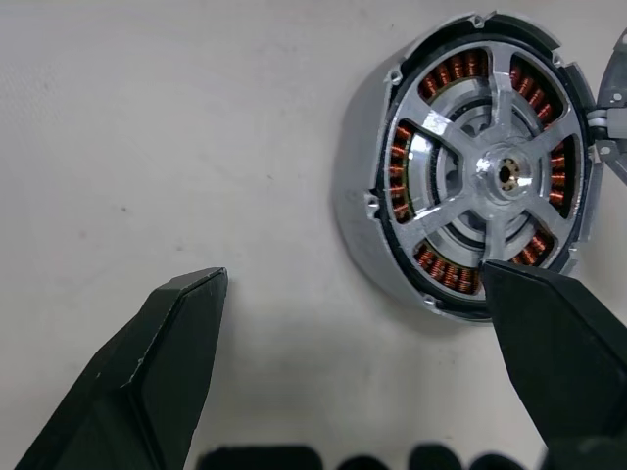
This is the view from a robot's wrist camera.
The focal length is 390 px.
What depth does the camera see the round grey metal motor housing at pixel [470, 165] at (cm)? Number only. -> 11.5
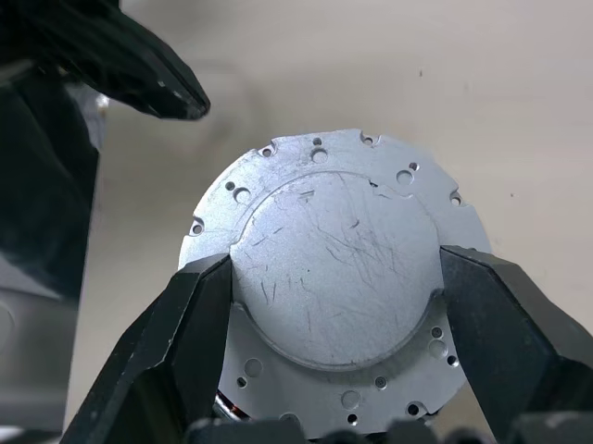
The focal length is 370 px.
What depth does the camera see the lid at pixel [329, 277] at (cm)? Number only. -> 9.5
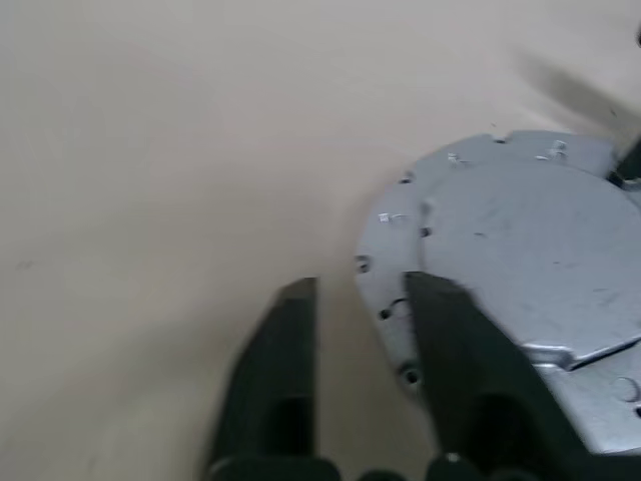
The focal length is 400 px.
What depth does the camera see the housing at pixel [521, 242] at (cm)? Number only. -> 10.8
